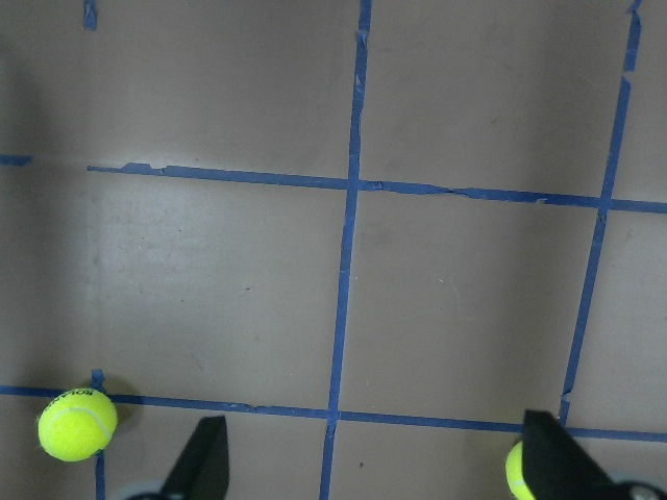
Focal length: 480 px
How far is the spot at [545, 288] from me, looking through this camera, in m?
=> Approximately 0.471 metres.
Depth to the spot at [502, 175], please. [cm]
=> Approximately 45.0 centimetres.
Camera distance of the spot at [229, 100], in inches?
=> Approximately 17.3 inches.
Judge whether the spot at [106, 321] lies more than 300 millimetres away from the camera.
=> Yep.
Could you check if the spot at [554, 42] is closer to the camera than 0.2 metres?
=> Nope.
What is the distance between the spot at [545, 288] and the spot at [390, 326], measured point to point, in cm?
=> Approximately 15.5 centimetres.
